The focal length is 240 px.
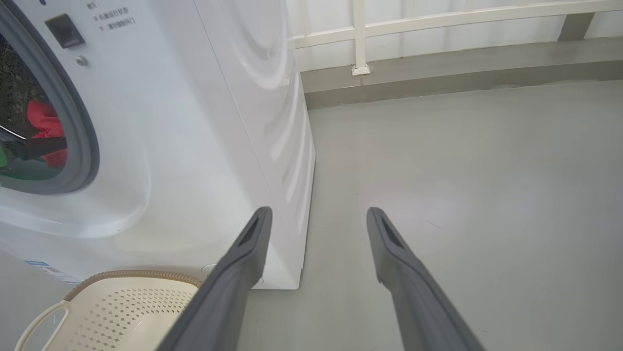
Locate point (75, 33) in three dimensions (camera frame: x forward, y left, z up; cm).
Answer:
(17.6, 18.8, 12.9)

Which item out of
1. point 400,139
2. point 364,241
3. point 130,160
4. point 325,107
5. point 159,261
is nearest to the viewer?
point 130,160

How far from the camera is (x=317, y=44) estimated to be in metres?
1.019

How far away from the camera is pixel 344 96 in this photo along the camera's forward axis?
3.327ft

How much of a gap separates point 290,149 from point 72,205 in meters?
0.356

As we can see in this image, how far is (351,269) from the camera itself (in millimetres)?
503

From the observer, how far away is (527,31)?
0.958m

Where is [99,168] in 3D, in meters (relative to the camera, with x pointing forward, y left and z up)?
(0.289, 0.263, 0.034)

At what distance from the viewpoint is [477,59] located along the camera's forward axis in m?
0.952

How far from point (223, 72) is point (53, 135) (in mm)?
342

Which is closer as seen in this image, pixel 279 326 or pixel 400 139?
pixel 279 326

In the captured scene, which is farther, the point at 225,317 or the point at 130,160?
the point at 130,160

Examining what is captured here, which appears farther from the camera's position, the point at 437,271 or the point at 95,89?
the point at 437,271

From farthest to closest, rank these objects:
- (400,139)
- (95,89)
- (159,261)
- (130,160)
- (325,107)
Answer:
(325,107), (400,139), (159,261), (130,160), (95,89)

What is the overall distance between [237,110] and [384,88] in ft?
2.904

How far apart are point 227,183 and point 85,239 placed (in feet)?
1.046

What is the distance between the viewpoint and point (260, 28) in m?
0.329

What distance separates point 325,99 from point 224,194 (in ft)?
2.904

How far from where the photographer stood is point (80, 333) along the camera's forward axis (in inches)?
16.08

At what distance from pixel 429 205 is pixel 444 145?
0.263 meters

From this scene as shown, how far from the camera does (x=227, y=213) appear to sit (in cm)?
29.6

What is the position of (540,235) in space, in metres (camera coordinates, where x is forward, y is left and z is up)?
(0.473, -0.472, -0.082)

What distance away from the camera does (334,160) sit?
77.5 cm
